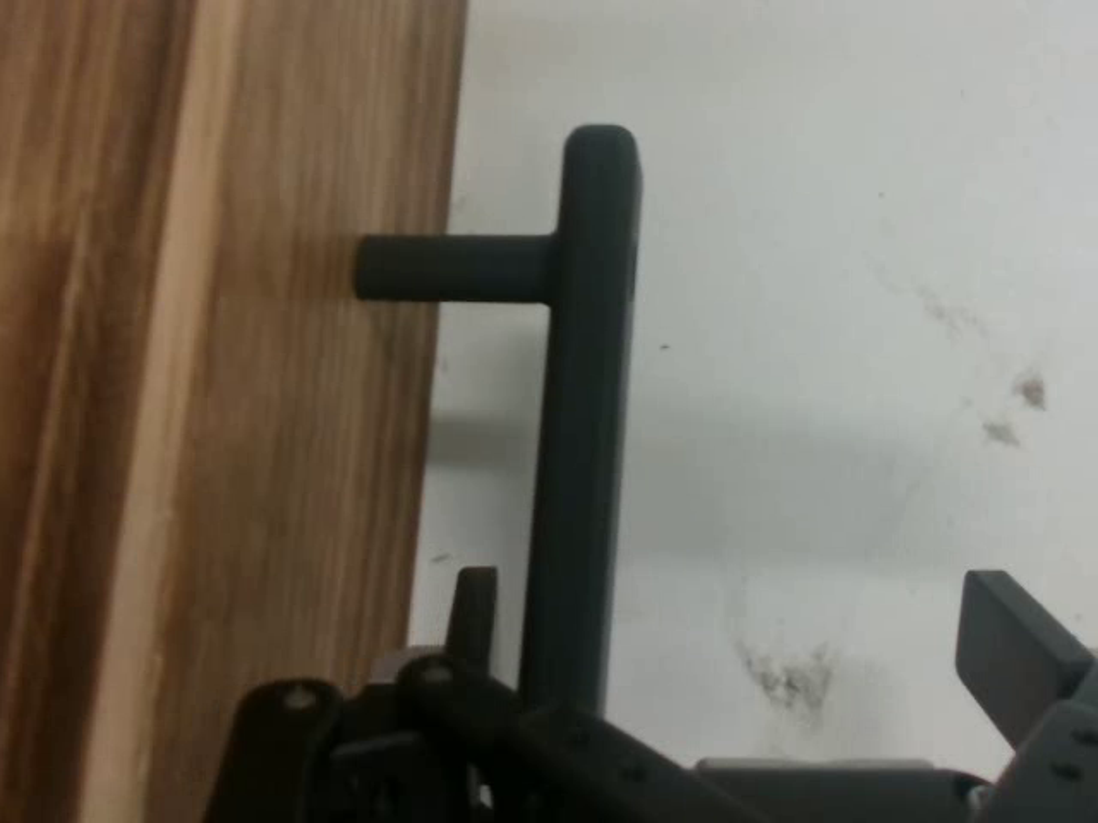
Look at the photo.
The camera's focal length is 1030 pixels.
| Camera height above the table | 26 cm |
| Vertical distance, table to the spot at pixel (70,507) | 13 cm |
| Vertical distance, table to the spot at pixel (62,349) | 14 cm |
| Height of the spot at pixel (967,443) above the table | 0 cm |
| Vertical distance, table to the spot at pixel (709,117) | 0 cm |
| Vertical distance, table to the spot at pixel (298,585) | 8 cm |
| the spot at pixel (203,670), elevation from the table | 11 cm |
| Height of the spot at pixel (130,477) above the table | 13 cm |
